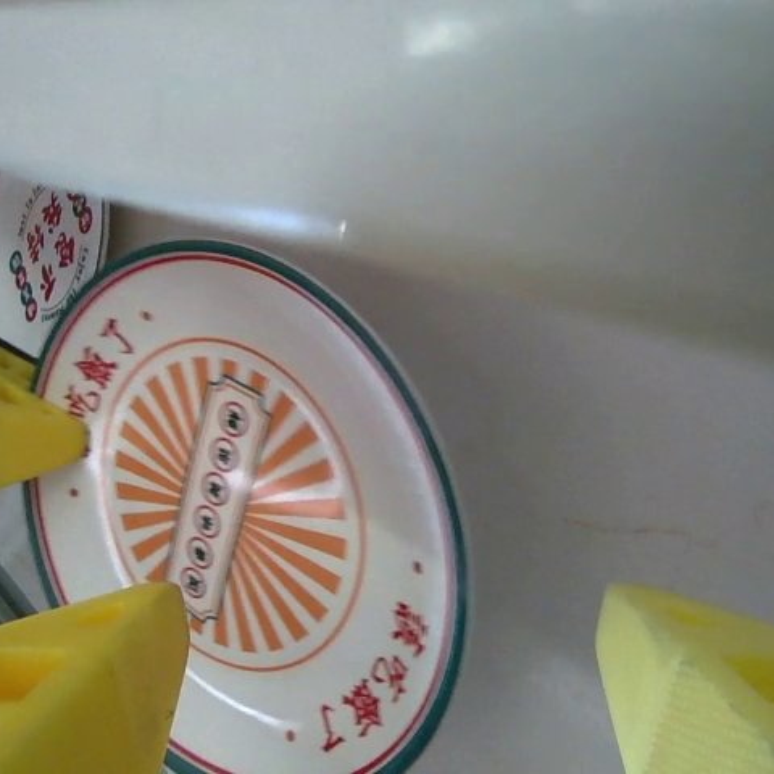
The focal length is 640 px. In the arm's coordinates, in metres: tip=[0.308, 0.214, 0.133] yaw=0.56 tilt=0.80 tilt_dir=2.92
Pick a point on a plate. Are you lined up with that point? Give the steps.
Plate: at (263, 471)
Spot straight below the gripper: (626, 520)
Gap right in the picture: about -0.091 m
Gap up in the picture: about 0.013 m
Picture right, in the arm's axes = (cos(yaw), sin(yaw)) = (cos(0.56), sin(0.56)) = (0.847, 0.531)
Picture up, in the arm's axes = (-sin(yaw), cos(yaw)) = (-0.531, 0.847)
Move = gap right * picture right + gap up * picture up = -0.091 * (0.847, 0.531) + 0.013 * (-0.531, 0.847) = (-0.084, -0.037) m
New position = tip + move = (0.308, 0.214) + (-0.084, -0.037) = (0.224, 0.177) m
Length of the move = sqrt((-0.084)^2 + (-0.037)^2) = 0.092 m
Lined up (within 0.02 m)? 0.092 >= 0.02, so no
